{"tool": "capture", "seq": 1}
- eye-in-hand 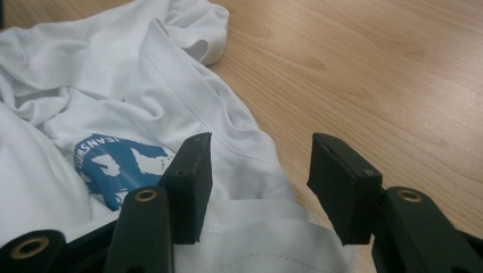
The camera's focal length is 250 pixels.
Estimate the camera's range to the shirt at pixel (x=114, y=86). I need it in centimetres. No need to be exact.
14 cm
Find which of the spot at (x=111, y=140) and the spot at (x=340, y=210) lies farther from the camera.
the spot at (x=111, y=140)
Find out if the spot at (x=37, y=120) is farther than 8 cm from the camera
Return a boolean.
true
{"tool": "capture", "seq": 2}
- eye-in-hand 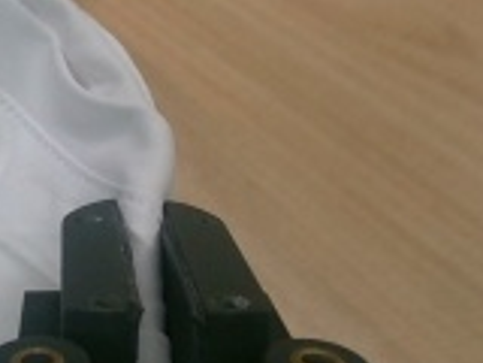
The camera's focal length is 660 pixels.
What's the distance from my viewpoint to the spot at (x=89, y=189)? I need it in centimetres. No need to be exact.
10 cm
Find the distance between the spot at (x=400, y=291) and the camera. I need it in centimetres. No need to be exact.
13 cm
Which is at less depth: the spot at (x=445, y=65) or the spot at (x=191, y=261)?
the spot at (x=191, y=261)
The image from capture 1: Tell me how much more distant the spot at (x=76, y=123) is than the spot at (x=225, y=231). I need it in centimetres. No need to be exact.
2 cm
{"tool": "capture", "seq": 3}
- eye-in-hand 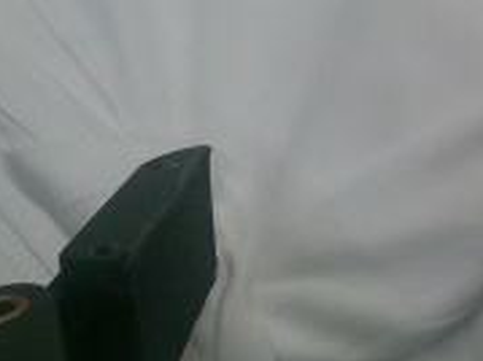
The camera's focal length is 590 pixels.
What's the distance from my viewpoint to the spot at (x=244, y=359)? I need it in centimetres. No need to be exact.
9 cm
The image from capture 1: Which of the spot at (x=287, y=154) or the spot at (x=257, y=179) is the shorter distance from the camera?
the spot at (x=257, y=179)
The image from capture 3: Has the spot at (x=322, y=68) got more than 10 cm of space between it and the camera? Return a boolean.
true
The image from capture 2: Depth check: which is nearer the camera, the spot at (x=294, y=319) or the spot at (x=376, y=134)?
the spot at (x=294, y=319)
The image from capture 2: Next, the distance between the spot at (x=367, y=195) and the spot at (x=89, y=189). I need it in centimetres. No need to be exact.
6 cm
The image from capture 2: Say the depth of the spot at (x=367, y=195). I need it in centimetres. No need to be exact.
14 cm
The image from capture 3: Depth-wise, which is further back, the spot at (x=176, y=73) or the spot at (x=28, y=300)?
the spot at (x=176, y=73)
